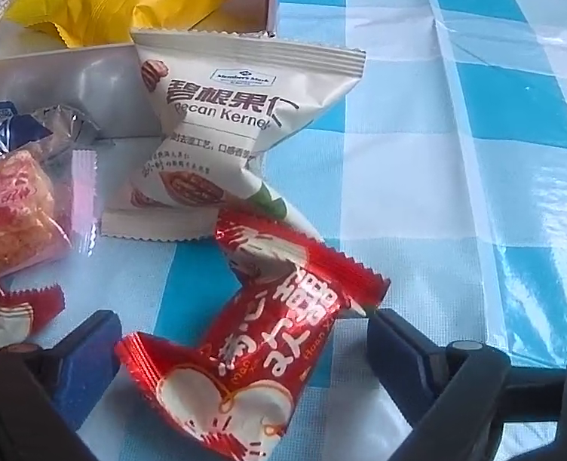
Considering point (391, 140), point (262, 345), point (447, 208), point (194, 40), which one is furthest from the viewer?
point (391, 140)

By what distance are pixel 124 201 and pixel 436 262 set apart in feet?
0.35

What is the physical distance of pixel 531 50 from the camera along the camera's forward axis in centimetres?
26.9

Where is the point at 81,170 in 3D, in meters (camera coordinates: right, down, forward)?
(-0.068, -0.020, 0.181)

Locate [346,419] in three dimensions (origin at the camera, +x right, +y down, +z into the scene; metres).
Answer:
(0.018, 0.052, 0.150)

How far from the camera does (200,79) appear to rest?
0.17 m

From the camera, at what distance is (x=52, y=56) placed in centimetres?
19.3

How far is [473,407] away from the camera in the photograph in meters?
0.08

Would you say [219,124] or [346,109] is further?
[346,109]

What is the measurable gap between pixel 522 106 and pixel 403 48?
67 mm

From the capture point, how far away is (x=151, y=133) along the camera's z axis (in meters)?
0.22

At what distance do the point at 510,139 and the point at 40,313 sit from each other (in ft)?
0.63

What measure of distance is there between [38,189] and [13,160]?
20 mm

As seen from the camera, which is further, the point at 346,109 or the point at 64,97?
the point at 346,109

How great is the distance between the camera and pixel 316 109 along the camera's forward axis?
0.566 ft

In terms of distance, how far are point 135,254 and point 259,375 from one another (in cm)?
7.3

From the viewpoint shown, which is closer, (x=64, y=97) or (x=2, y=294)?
(x=2, y=294)

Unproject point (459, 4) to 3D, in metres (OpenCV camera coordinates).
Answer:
(0.105, -0.130, 0.299)

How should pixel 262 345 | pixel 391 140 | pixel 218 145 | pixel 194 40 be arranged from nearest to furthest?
pixel 262 345
pixel 218 145
pixel 194 40
pixel 391 140

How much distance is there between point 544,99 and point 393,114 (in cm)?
7.9

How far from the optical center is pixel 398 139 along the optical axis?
222mm

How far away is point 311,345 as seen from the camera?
5.51 inches

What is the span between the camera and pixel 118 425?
147mm
